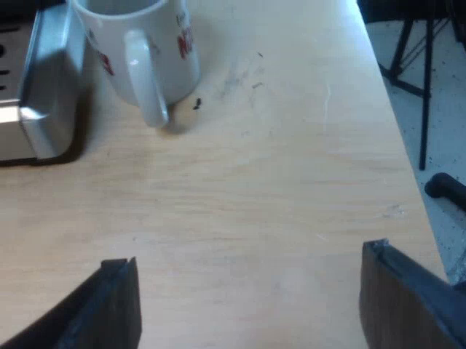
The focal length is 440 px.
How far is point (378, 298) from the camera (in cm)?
10.4
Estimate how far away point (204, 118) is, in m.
0.381
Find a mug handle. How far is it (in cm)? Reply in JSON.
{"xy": [140, 62], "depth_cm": 30.7}
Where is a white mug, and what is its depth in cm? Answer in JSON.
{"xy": [141, 38], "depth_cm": 31.2}
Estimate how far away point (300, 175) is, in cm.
34.7
